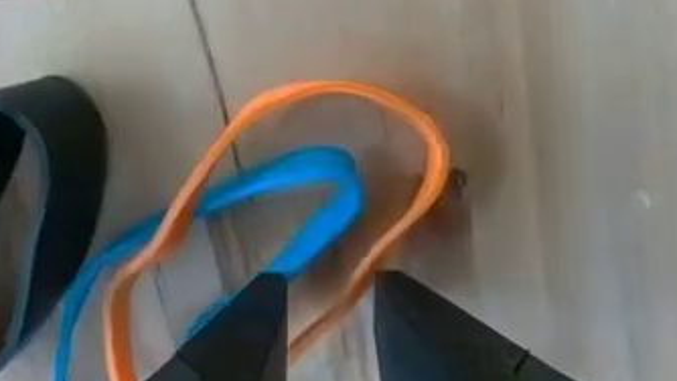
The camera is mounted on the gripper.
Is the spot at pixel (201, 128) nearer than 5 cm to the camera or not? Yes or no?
no
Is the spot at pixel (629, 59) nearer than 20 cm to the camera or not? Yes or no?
yes
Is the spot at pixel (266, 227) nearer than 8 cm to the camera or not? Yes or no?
no
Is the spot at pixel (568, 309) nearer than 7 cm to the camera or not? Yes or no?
no
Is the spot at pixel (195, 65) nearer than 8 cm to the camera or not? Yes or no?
no
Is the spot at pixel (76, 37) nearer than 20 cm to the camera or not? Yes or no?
yes
